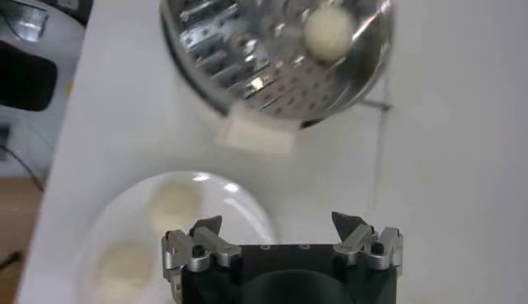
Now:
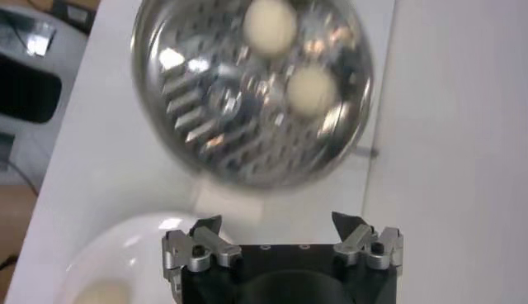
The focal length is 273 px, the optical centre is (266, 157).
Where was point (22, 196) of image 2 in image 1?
[23, 190]
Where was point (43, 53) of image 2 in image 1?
[35, 39]
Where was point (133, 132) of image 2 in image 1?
[146, 92]
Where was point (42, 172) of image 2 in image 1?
[43, 161]
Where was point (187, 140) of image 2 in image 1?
[211, 79]
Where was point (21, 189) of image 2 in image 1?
[21, 183]
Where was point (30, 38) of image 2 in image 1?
[20, 24]
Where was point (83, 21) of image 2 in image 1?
[73, 8]
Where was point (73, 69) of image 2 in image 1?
[68, 55]
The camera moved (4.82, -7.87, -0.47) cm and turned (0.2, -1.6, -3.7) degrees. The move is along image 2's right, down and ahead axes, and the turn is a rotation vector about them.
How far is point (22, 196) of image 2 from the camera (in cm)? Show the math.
In image 1: (23, 190)
Lens distortion: small
With the camera's turn undone = (23, 190) rotated by (-0.2, 1.6, 3.7) degrees = (35, 175)
Parallax in y = 175 - 196 = -21 px
Pixels from centre = 175 - 157 = 18 px
Depth = (focal length × move down - pixels from centre × move ahead) / parallax = (273 × (-7.87) - 18 × (-0.47)) / (-21) = (-2148.51 - (-8.46)) / (-21) = -2140.05 / (-21) = 101.9 cm
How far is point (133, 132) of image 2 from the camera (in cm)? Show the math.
In image 1: (146, 92)
Lens distortion: small
With the camera's turn undone = (146, 92) rotated by (-0.2, 1.6, 3.7) degrees = (159, 86)
Parallax in y = 86 - 132 = -46 px
Pixels from centre = 86 - 157 = -71 px
Depth = (focal length × move down - pixels from centre × move ahead) / parallax = (273 × (-7.87) - (-71) × (-0.47)) / (-46) = (-2148.51 - 33.37) / (-46) = -2181.88 / (-46) = 47.4 cm
